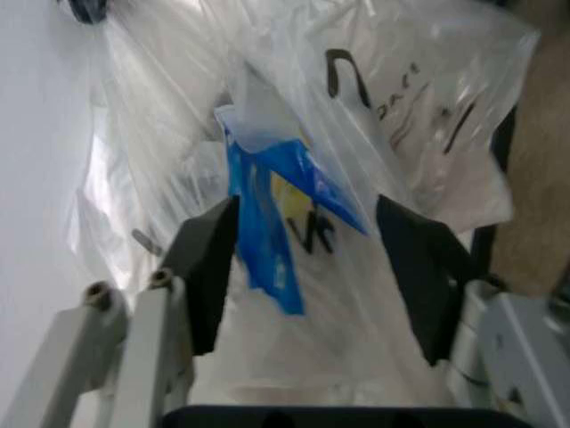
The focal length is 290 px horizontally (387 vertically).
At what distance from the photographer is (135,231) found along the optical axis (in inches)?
8.63

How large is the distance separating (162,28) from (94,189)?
11.5cm

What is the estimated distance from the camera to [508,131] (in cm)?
59.3

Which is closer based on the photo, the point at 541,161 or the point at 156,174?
the point at 156,174

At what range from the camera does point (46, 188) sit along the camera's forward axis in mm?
208

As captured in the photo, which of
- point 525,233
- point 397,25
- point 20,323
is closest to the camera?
point 20,323

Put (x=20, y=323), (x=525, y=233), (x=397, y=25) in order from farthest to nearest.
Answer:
1. (x=525, y=233)
2. (x=397, y=25)
3. (x=20, y=323)

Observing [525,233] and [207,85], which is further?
[525,233]

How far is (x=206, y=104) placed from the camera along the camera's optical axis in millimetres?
256

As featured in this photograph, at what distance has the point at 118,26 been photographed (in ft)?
0.75

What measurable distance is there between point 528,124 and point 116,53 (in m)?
0.74

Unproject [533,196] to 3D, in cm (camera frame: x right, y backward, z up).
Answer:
(44.1, -50.9, 2.3)

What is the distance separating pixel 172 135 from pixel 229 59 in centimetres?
6.9

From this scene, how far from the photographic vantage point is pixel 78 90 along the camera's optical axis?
0.22 metres

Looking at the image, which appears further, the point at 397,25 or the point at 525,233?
the point at 525,233

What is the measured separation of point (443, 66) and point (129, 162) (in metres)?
0.26

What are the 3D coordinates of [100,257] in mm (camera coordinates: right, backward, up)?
(-136, -211, -24)

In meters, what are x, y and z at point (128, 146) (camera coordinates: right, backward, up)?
(-0.122, -0.225, 0.040)

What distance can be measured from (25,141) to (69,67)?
53 millimetres

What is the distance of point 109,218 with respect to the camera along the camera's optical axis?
0.21 m

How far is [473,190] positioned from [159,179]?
278mm

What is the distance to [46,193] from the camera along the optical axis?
207 mm

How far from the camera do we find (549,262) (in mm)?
436
